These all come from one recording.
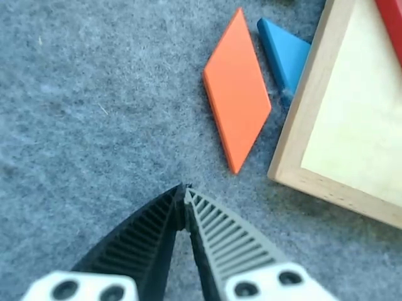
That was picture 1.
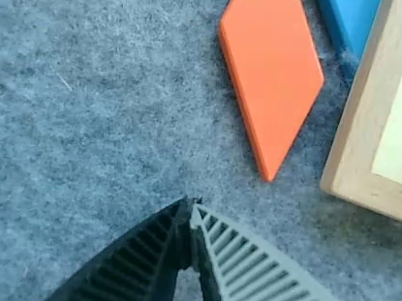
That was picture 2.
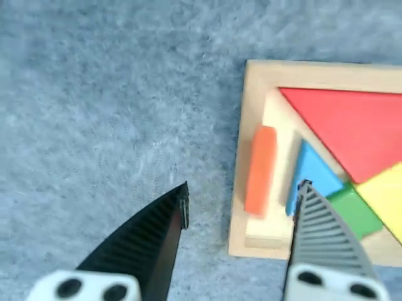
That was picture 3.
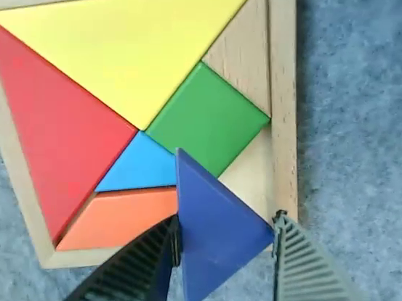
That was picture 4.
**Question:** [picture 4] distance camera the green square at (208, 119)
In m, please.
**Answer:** 0.129 meters

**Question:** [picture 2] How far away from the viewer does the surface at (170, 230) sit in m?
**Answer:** 0.112 meters

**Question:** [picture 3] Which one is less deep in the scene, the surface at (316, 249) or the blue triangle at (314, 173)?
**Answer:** The surface at (316, 249)

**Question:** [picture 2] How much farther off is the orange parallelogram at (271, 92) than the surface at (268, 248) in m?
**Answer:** 0.026 meters

